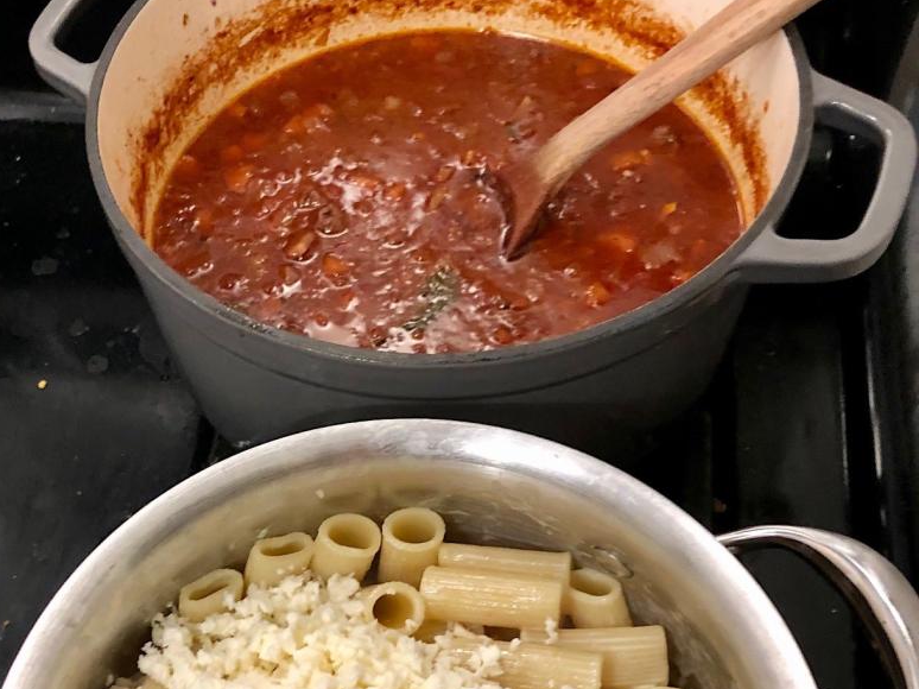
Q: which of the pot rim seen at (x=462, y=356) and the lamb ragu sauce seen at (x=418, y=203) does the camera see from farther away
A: the lamb ragu sauce
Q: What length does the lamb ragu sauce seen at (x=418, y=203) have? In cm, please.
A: around 22.8 centimetres
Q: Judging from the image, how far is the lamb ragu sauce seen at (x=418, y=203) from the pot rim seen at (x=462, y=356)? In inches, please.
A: around 6.3 inches
